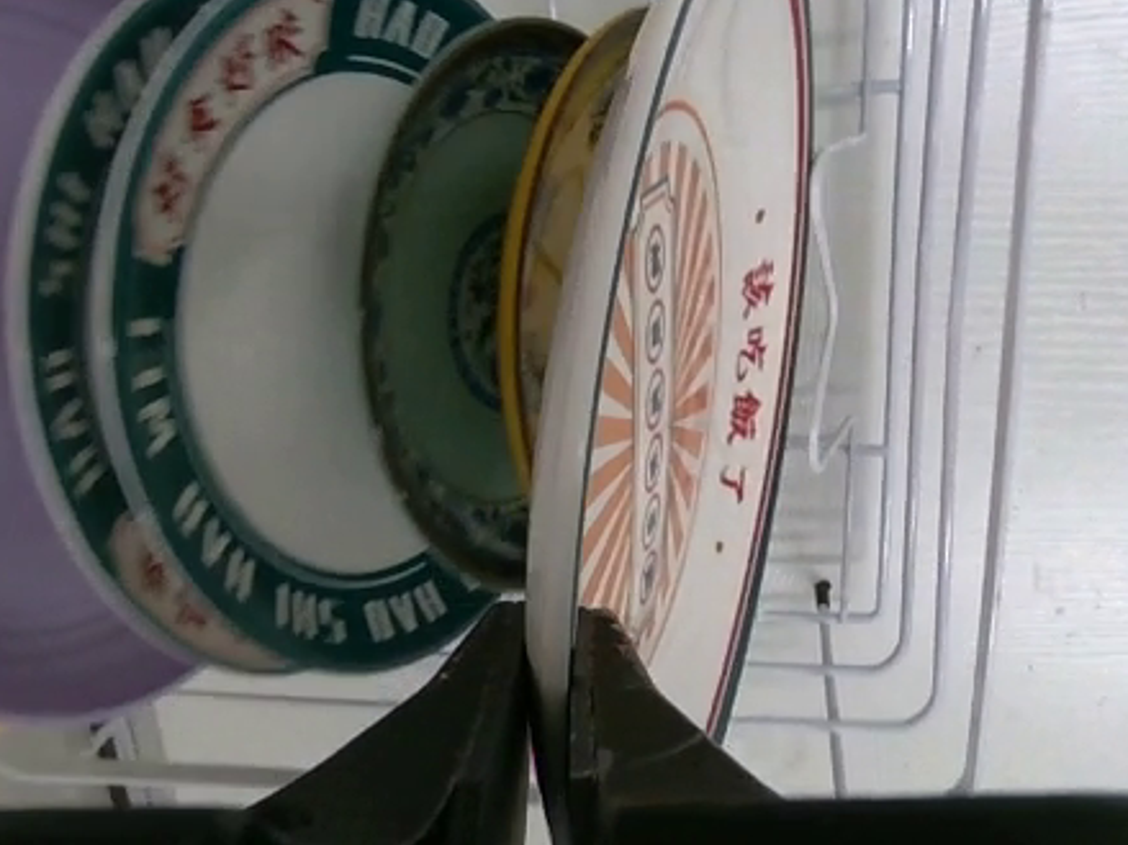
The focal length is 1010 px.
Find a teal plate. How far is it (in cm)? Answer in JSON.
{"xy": [456, 155], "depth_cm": 24.8}
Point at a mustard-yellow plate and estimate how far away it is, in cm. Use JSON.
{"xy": [564, 142], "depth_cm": 20.6}
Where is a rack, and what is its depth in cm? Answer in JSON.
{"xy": [859, 699], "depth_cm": 38.5}
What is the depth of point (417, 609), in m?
0.288
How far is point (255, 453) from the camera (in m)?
0.236
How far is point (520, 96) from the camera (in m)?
0.260
